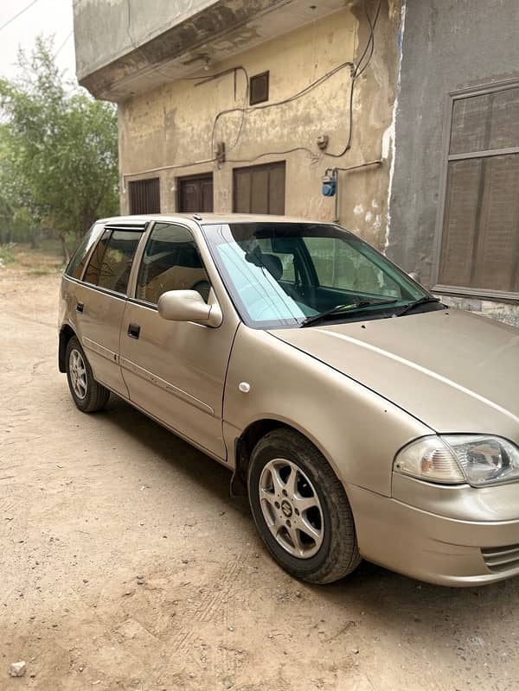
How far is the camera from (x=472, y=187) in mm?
6188

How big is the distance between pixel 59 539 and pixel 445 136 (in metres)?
5.76

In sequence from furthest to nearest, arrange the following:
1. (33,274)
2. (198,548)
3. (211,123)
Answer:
(33,274) > (211,123) > (198,548)

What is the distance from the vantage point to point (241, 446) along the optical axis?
292 centimetres

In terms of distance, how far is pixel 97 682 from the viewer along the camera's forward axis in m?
2.07

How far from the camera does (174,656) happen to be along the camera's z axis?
2197 mm

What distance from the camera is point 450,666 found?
2158mm

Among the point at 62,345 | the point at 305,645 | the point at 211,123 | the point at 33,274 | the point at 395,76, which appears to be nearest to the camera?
the point at 305,645

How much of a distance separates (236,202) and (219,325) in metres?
7.12

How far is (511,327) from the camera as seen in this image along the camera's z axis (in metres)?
3.29

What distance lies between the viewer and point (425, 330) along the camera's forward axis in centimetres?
294

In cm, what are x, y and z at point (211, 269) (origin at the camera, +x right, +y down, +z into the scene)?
(-27, -43, 315)

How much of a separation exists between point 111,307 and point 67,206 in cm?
1643

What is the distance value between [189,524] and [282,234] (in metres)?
1.89

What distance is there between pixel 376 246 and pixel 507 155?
1.93 m

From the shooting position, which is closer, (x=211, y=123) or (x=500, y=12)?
(x=500, y=12)

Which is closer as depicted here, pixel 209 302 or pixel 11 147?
pixel 209 302

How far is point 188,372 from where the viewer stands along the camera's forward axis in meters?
3.20

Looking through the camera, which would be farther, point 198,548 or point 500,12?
point 500,12

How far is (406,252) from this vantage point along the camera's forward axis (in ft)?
22.7

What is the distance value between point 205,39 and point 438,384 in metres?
8.44

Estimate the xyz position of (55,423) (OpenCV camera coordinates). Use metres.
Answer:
(-1.74, 0.67, 4.72)

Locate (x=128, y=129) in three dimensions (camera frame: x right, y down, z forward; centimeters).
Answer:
(-294, -486, 1239)
